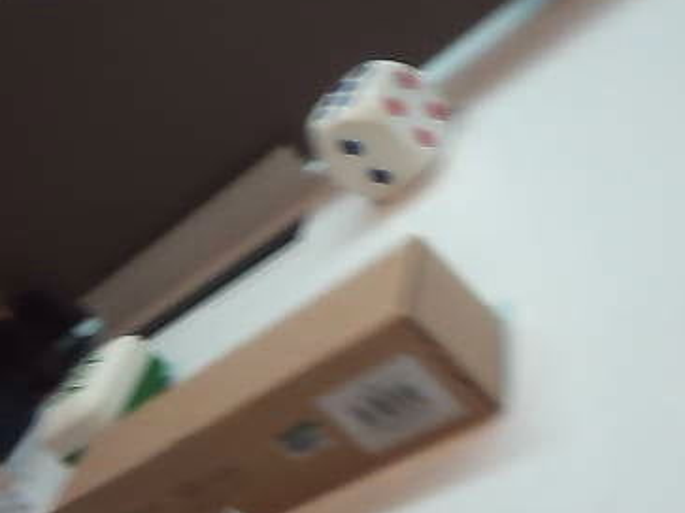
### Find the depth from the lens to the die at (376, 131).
About 629 millimetres.

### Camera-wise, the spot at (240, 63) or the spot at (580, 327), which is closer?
The spot at (580, 327).

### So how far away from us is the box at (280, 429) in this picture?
About 434 millimetres.

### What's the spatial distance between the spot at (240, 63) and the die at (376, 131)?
About 225 millimetres.

